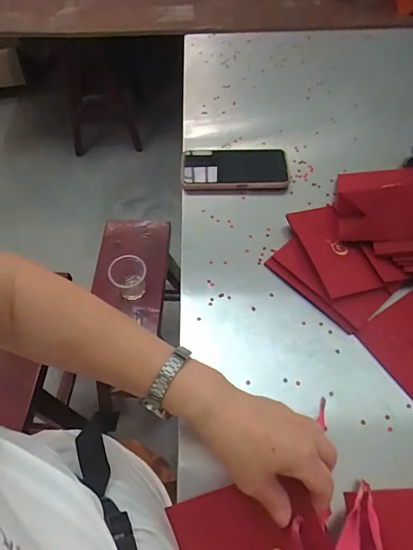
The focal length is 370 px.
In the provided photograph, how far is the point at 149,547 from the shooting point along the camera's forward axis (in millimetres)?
290

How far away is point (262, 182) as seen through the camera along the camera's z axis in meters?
0.56

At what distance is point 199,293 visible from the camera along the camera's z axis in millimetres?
480

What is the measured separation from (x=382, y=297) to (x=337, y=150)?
278 millimetres

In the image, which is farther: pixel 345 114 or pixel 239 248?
pixel 345 114

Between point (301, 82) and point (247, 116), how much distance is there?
130mm

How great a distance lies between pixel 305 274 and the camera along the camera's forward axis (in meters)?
0.49

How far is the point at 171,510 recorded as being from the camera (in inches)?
14.04

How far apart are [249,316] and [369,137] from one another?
0.39m

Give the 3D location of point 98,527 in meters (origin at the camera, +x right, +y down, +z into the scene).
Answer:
(-0.072, 0.168, 0.246)

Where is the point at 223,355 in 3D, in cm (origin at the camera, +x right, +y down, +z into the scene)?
(2.0, 9.6, 44.0)

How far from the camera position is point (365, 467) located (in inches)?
14.95

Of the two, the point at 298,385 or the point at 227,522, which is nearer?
the point at 227,522

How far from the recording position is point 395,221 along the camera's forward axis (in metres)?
0.47

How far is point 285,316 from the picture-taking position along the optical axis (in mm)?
466

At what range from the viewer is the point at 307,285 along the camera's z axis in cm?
48.2

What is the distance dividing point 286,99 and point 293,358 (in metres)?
0.49

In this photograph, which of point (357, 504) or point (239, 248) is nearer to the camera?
point (357, 504)

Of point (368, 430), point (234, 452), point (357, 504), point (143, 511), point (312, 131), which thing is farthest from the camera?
point (312, 131)

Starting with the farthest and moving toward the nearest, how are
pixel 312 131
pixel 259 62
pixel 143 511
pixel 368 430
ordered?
pixel 259 62, pixel 312 131, pixel 368 430, pixel 143 511

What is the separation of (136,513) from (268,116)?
608mm

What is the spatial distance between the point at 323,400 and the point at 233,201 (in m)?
0.30

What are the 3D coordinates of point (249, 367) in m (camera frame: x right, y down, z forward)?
(0.051, 0.108, 0.433)
